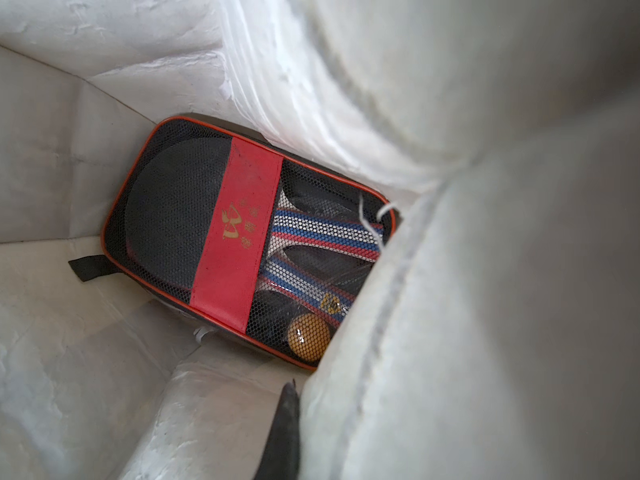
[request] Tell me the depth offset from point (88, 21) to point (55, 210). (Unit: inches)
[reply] approximately 3.7 in
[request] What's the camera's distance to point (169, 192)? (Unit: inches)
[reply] approximately 10.2 in
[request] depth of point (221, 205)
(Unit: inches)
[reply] approximately 9.9 in
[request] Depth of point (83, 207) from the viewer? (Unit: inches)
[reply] approximately 9.6 in
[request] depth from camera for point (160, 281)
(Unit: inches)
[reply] approximately 9.9 in
